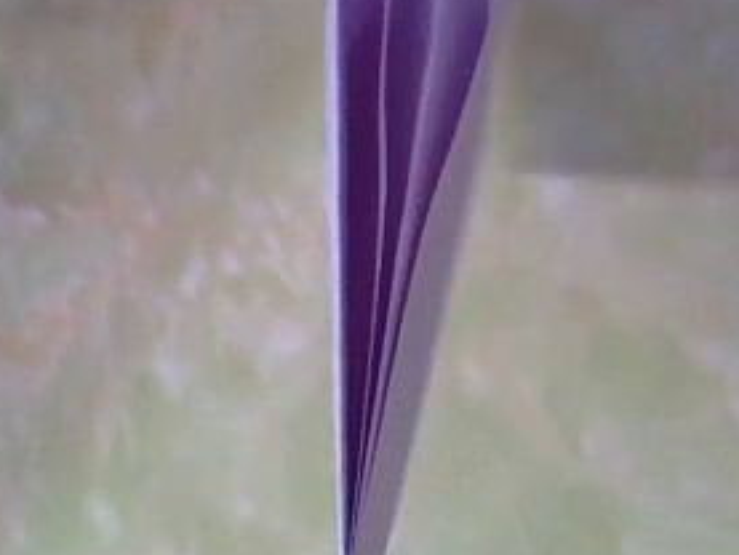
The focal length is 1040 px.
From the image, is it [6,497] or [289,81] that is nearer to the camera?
[289,81]

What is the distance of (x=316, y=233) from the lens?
0.803 ft

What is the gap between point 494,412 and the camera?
8.32 inches

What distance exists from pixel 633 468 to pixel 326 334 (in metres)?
0.080

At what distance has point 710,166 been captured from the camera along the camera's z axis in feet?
0.598

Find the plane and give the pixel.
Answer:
[404,52]

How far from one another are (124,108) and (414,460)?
13.9 cm

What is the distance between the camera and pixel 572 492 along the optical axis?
0.655 ft

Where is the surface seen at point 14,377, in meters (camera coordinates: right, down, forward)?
(-0.115, 0.032, 0.332)

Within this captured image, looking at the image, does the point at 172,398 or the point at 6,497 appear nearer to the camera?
the point at 172,398

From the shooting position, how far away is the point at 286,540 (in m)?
0.249

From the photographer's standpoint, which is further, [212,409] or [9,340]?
[9,340]

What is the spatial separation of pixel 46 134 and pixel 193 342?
97 mm

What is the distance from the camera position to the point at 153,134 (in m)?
0.286

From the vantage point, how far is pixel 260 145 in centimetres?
25.8

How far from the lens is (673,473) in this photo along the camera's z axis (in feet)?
0.612

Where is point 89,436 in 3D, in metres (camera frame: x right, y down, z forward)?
(-0.082, 0.046, 0.304)

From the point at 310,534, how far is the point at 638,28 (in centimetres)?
13.4
